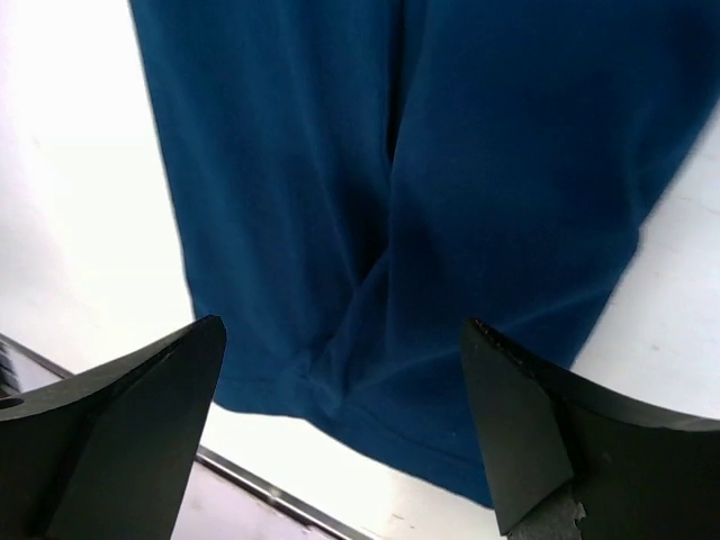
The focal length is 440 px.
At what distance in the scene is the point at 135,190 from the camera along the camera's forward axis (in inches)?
8.54

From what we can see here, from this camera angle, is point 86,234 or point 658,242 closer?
point 658,242

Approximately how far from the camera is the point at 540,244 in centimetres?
14.8

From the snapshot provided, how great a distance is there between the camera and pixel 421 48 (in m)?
0.132

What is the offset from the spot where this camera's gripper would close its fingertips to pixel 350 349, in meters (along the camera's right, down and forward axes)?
(0.002, 0.017, 0.057)

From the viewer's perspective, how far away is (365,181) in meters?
0.165

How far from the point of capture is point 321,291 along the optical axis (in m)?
0.203

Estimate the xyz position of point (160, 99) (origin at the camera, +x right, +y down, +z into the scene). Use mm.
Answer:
(-82, -72, 178)

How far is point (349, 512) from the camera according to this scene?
30.4 centimetres

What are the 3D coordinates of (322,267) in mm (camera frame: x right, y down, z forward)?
(-17, -4, 195)

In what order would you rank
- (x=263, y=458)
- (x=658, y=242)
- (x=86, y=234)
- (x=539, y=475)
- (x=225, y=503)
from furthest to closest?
(x=225, y=503) → (x=263, y=458) → (x=86, y=234) → (x=658, y=242) → (x=539, y=475)

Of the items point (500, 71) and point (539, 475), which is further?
point (500, 71)

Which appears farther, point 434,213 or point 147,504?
point 434,213

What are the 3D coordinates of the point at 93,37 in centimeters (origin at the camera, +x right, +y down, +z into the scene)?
(-11.0, -9.8, 17.9)

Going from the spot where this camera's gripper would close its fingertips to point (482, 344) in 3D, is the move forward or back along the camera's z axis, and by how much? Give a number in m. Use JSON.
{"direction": "back", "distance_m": 0.024}

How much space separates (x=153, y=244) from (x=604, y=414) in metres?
0.224

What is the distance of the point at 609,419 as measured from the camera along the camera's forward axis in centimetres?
6.6

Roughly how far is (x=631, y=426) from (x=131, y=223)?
23.8 centimetres

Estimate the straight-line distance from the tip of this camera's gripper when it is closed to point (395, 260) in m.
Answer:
0.036

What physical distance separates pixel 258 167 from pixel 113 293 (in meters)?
0.154

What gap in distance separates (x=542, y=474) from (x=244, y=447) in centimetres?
26.7

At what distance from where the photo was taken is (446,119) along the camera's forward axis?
138mm

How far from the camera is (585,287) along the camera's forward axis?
148mm

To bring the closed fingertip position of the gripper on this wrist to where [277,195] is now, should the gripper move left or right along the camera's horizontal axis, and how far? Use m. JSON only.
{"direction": "left", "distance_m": 0.028}

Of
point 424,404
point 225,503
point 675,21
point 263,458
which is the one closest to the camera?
point 675,21

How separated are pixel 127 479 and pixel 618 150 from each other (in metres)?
0.149

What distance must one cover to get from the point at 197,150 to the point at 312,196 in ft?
0.173
